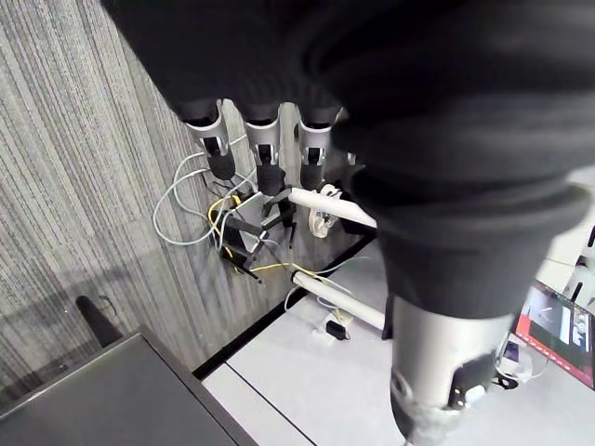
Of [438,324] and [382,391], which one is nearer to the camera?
[438,324]

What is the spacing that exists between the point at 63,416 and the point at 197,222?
18.72 inches

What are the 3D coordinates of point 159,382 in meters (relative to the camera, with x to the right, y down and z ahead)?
(-0.196, 0.201, 0.376)

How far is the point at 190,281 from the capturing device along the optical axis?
0.775 meters

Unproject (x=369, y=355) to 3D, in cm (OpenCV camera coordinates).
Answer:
(21.1, 40.1, 91.3)

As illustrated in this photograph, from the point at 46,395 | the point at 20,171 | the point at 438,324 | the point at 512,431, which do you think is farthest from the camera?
the point at 512,431

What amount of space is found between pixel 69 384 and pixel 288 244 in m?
0.719

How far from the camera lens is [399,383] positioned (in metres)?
0.069

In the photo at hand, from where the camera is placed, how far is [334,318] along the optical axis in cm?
102.2

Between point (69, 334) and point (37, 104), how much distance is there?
17.71 inches

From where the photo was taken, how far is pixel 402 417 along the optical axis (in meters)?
0.075

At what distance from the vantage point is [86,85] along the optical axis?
0.494 m

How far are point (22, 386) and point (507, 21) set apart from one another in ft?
2.794

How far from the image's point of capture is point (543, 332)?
27.03 inches

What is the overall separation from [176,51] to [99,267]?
0.689 m

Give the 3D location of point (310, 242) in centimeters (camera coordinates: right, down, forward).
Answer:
(2.4, 3.8, 115.4)

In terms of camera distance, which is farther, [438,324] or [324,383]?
[324,383]

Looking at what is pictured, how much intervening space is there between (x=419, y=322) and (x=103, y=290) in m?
0.736

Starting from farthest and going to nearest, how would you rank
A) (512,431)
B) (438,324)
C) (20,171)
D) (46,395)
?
(512,431) → (20,171) → (46,395) → (438,324)

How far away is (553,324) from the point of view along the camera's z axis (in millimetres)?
705

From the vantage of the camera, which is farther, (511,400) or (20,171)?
(511,400)

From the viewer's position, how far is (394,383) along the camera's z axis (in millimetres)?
71

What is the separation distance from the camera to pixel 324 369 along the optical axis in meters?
0.875
